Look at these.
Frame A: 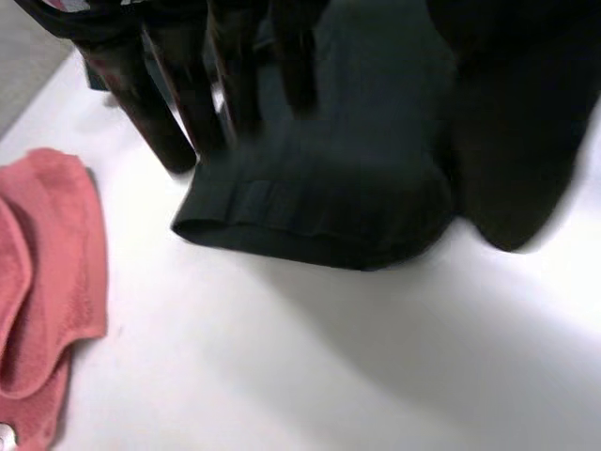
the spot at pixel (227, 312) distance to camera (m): 0.245
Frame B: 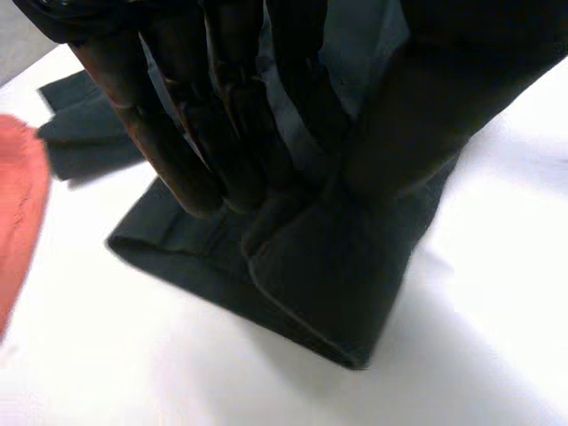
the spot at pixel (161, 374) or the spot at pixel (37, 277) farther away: spot at pixel (37, 277)
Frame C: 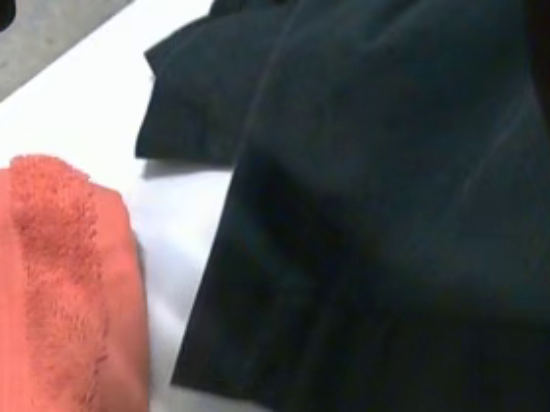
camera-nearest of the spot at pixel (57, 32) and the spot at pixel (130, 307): spot at pixel (130, 307)
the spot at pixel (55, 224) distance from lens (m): 0.279
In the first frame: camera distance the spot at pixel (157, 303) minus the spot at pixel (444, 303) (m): 0.078
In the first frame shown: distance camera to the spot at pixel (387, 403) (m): 0.185
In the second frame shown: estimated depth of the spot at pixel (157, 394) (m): 0.174
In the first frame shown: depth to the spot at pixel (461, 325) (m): 0.188
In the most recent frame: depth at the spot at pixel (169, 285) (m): 0.277
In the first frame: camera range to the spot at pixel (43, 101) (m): 0.595
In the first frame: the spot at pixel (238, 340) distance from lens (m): 0.232
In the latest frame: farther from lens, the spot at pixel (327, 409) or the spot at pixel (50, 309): spot at pixel (50, 309)
